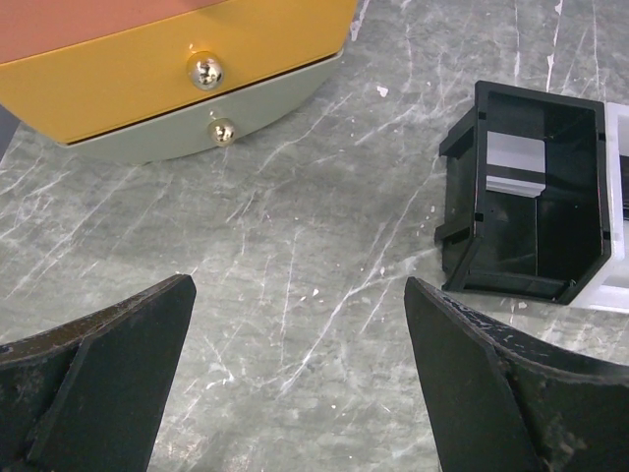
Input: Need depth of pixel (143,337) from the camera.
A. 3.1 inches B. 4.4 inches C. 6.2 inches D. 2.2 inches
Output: B.
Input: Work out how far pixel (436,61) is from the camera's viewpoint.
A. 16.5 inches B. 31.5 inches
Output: A.
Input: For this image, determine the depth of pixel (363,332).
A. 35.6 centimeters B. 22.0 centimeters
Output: A.
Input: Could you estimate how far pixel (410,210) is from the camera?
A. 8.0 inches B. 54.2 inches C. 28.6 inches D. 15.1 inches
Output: D.
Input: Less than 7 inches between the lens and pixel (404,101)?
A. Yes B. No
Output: B.
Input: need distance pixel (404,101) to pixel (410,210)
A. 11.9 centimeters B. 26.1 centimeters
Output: A.
